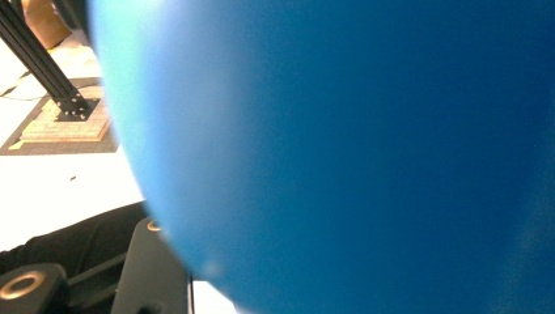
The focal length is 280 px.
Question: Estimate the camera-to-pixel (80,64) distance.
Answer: Somewhere near 175.6 centimeters.

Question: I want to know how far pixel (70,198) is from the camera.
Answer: Approximately 105.7 centimeters.

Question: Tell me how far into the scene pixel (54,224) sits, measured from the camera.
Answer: Roughly 98.2 centimeters from the viewpoint.

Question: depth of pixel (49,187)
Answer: Roughly 109.4 centimeters.

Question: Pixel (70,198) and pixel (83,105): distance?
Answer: It's about 55.3 centimeters.

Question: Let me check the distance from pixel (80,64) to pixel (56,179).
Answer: Best guess: 98.6 centimeters.

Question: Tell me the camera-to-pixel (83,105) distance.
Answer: Pixel (83,105) sits about 138.4 centimeters away.

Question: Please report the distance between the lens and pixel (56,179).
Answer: About 111.9 centimeters.

